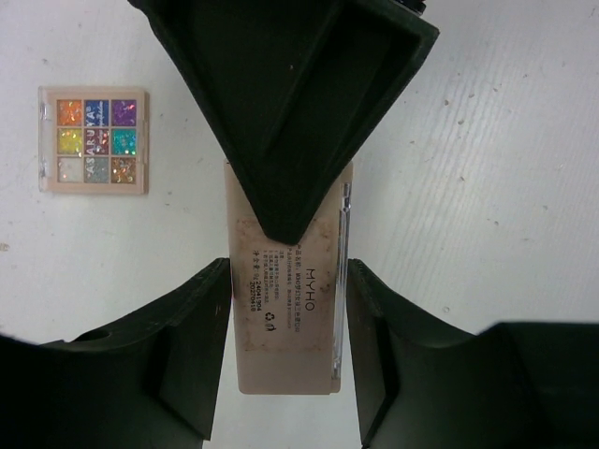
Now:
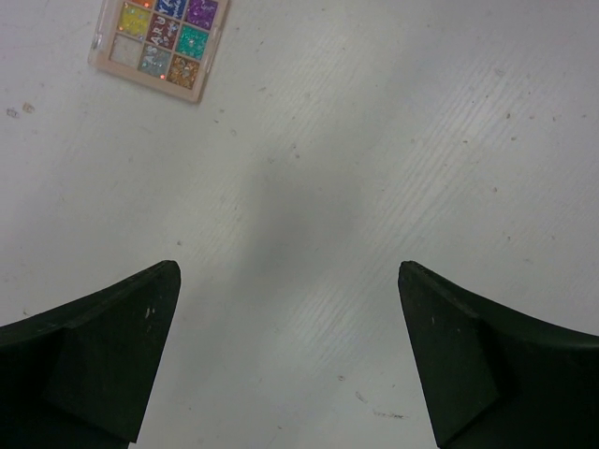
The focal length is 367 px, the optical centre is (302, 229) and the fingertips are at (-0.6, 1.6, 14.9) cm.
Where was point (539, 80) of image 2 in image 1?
[464, 58]
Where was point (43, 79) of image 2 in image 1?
[10, 217]
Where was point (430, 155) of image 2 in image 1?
[382, 167]
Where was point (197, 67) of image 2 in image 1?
[135, 162]
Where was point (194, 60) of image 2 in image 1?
[130, 156]
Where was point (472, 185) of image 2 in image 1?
[436, 183]
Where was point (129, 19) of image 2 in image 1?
[66, 141]
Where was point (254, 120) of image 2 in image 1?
[201, 191]
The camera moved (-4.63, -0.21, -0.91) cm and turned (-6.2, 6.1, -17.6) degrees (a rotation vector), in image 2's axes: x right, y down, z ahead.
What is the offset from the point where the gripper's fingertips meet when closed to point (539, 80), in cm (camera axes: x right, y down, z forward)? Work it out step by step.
In image 1: (464, 58)
Lens distortion: small
With the camera's turn undone = (464, 58) rotated by (6.2, -6.1, 17.6) degrees = (476, 70)
Disparity in x = 476 − 539 = -63 px
Pixels from centre = 476 − 302 = 174 px
Depth = (focal length × move right − pixels from centre × move ahead) ÷ disparity = (367 × (-4.63) − 174 × (-0.91)) ÷ (-63) = (-1699.21 − (-158.34)) ÷ (-63) = -1540.87 ÷ (-63) = 24.5 cm
Right of the camera ≈ 16.1 cm
Down from the camera ≈ -10.0 cm
Offset = (right, down, depth) − fingertips = (16.1, -10.0, 24.5) − (-0.6, 1.6, 14.9) = (16.7, -11.6, 9.6) cm
Is that point where the fingertips would close? no
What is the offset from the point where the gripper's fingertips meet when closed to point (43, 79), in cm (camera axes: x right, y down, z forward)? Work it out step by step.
In image 1: (10, 217)
Lens distortion: small
With the camera's turn undone = (10, 217) rotated by (6.2, -6.1, 17.6) degrees = (-41, 69)
Disparity in x = -41 − 43 = -84 px
Pixels from centre = -41 − 302 = -343 px
Depth = (focal length × move right − pixels from centre × move ahead) ÷ disparity = (367 × (-4.63) − (-343) × (-0.91)) ÷ (-84) = (-1699.21 − 312.13) ÷ (-84) = -2011.34 ÷ (-84) = 23.9 cm
Right of the camera ≈ -17.1 cm
Down from the camera ≈ -9.9 cm
Offset = (right, down, depth) − fingertips = (-17.1, -9.9, 23.9) − (-0.6, 1.6, 14.9) = (-16.5, -11.5, 9.0) cm
Is that point where the fingertips would close? no
